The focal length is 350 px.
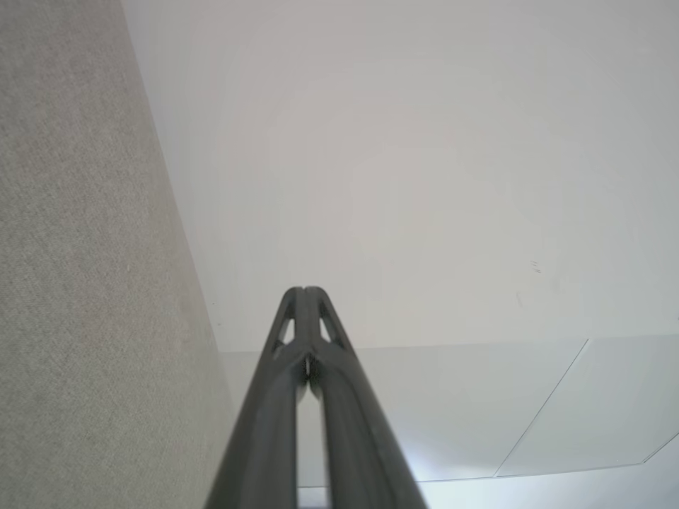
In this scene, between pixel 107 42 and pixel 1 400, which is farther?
pixel 107 42

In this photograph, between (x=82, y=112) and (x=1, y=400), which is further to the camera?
(x=82, y=112)

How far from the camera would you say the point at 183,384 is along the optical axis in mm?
334

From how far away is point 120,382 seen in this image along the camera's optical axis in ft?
0.729

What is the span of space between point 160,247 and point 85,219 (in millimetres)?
99

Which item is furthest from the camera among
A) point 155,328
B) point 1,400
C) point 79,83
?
point 155,328

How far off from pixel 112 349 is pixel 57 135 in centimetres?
13.6

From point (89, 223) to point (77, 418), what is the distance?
0.372 ft

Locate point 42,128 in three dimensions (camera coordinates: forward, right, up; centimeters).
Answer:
(15.7, -15.2, 6.5)

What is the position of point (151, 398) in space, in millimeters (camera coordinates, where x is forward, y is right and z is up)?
(263, -150, -115)

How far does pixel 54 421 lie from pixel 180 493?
0.709ft

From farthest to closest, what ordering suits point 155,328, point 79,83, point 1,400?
point 155,328 → point 79,83 → point 1,400

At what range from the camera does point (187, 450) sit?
0.344 metres

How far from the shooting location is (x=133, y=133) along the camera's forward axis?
0.812ft

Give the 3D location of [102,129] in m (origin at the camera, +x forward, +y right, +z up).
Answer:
(0.208, -0.155, 0.082)

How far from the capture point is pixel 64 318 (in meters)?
0.172

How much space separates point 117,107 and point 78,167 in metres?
0.068

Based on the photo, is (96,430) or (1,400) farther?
(96,430)

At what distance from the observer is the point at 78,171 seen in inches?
7.27

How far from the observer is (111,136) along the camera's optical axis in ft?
0.713

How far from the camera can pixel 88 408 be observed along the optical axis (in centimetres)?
19.1

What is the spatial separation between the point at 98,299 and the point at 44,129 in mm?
102

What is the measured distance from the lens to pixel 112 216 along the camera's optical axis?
21.6cm
